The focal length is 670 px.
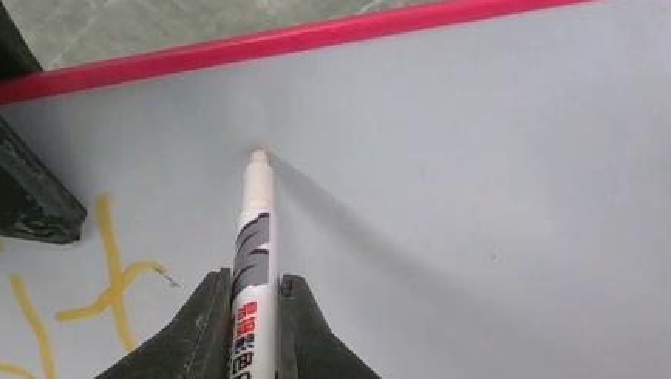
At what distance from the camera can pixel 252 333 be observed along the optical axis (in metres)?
0.122

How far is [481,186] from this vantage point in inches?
7.92

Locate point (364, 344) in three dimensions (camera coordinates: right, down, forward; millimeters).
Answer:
(9, 51, 223)

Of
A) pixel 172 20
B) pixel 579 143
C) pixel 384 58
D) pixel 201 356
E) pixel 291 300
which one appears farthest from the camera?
pixel 172 20

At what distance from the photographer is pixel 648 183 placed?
209 millimetres

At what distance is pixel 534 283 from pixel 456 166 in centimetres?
5.3

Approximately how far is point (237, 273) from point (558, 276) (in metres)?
0.122

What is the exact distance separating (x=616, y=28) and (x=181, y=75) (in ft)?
0.377

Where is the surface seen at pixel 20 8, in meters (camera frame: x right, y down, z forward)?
(-0.199, -0.114, 0.410)

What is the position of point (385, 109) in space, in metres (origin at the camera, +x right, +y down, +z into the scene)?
(0.013, -0.022, 0.185)

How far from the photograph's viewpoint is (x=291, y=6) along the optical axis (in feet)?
1.360

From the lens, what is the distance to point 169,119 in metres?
0.177

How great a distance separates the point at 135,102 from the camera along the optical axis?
0.174 meters

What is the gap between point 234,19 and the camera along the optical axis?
41.2 cm

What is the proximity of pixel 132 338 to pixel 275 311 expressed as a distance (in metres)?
0.101

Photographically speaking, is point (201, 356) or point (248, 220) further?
point (248, 220)

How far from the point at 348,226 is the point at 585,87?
0.076 meters

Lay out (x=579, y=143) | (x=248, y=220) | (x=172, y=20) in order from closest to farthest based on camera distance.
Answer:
(x=248, y=220), (x=579, y=143), (x=172, y=20)

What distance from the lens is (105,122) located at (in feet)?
0.575

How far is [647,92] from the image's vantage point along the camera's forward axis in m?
0.195

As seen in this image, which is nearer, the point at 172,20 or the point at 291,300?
the point at 291,300

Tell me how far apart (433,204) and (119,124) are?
93 millimetres
